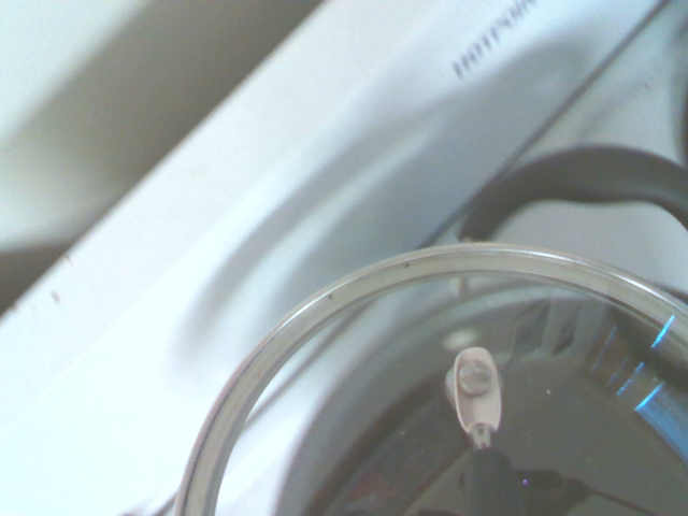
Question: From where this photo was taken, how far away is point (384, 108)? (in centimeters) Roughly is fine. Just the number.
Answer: 23

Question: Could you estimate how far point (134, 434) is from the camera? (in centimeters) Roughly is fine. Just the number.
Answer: 26

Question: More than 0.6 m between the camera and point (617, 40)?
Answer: no

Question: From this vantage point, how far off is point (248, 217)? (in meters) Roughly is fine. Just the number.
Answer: 0.23

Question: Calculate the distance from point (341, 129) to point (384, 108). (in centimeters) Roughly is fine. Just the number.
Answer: 2

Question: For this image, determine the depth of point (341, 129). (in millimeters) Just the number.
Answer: 227

